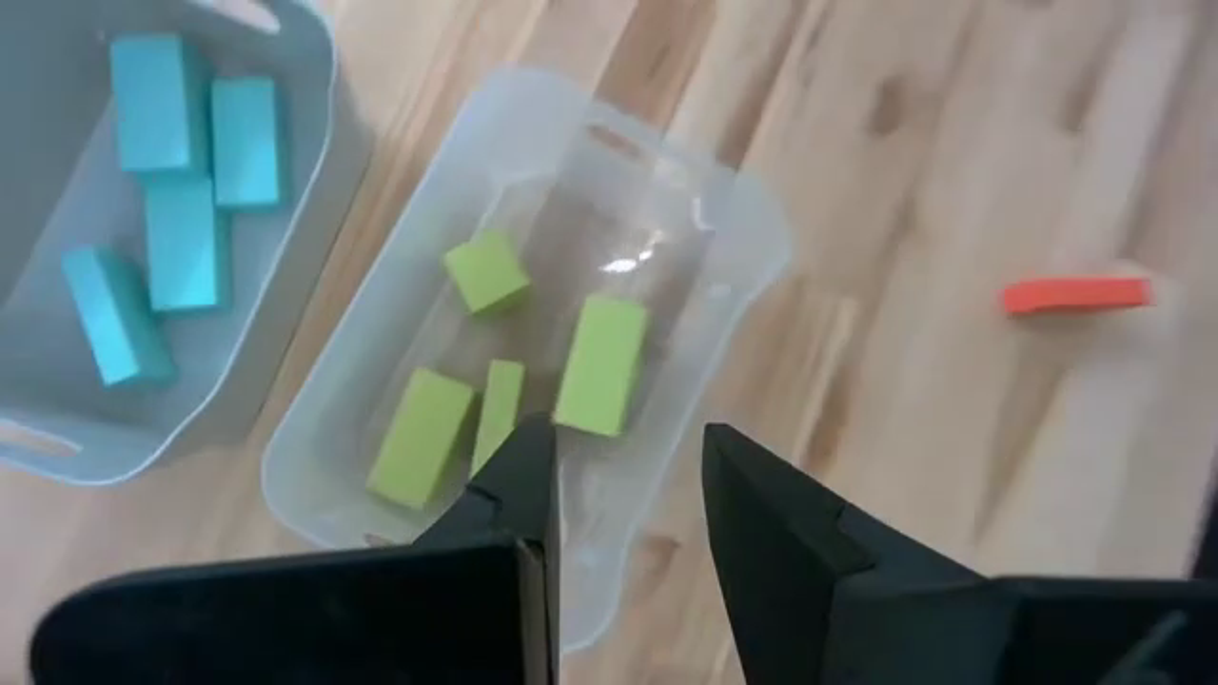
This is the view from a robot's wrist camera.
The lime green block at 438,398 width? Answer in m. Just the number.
0.030

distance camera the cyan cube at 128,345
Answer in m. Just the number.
0.262

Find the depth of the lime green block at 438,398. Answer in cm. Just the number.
28.7

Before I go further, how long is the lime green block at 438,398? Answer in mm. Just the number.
61

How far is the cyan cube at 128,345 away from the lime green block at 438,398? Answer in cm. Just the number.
13.2

